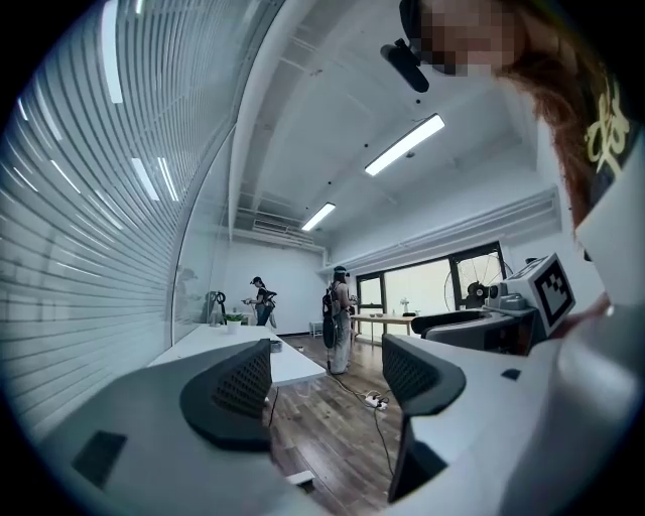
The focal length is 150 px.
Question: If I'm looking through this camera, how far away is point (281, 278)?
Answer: 4.25 meters

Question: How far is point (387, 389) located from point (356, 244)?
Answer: 3.25 meters

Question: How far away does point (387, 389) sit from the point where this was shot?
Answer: 1.32 meters

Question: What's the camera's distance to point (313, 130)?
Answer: 1.86 meters

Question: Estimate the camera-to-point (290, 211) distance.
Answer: 3.90 meters

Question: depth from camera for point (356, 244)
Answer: 3.98 meters

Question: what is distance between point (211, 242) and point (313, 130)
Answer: 2.08 meters

